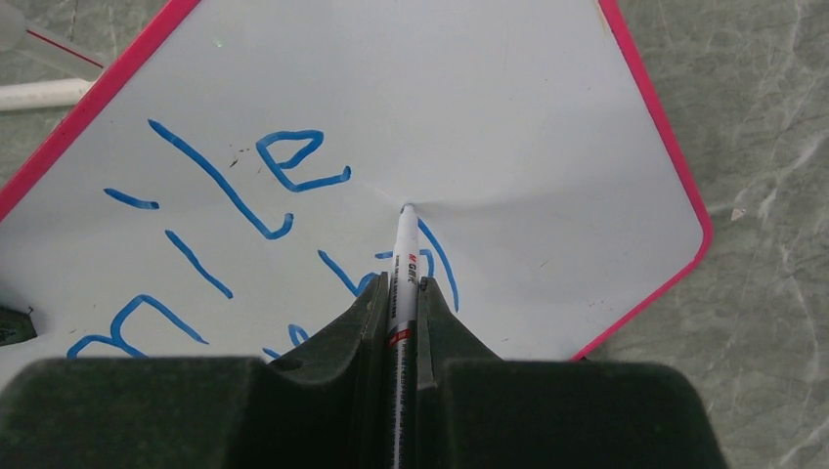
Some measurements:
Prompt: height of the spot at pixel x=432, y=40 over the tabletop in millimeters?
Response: 179

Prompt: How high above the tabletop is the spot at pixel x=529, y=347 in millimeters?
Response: 50

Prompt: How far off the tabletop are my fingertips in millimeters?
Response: 178

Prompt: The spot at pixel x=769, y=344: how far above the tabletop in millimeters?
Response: 0

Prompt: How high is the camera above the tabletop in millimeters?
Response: 322

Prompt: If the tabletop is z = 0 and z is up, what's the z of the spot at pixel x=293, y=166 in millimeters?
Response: 181

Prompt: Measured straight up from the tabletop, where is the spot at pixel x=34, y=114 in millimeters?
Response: 0

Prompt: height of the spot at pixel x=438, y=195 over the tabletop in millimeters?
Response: 142

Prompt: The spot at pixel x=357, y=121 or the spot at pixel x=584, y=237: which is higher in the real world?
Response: spot at pixel x=357, y=121

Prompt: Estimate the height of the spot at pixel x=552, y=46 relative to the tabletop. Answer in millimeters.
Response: 155

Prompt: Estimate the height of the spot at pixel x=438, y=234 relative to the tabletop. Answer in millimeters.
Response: 130

